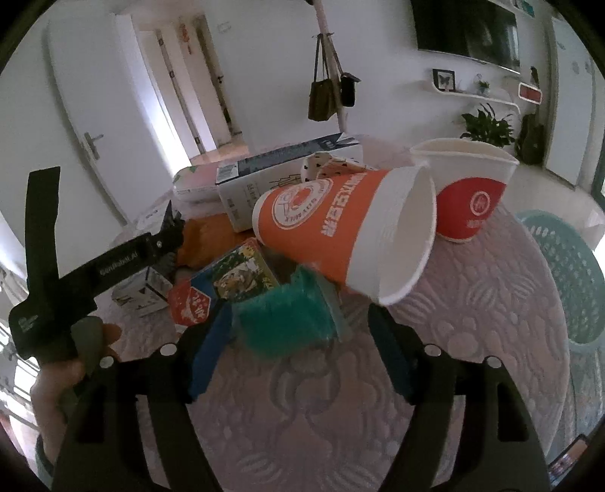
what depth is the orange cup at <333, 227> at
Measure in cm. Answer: 11.1 cm.
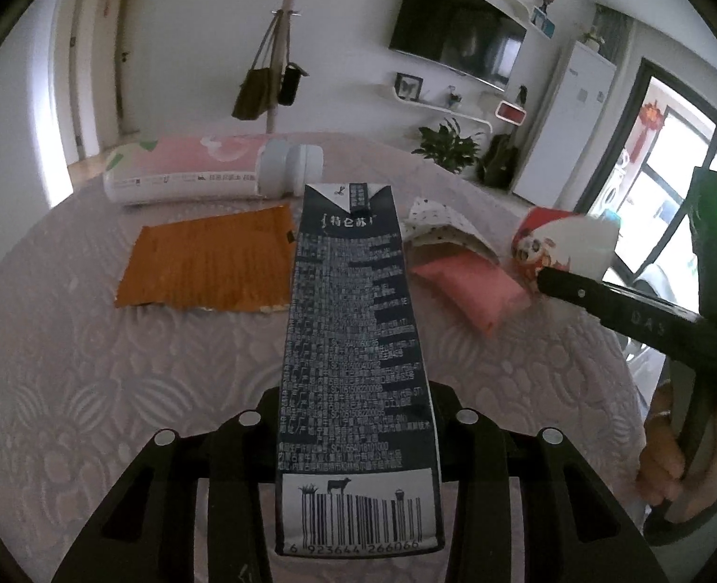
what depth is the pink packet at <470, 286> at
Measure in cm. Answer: 15.5 cm.
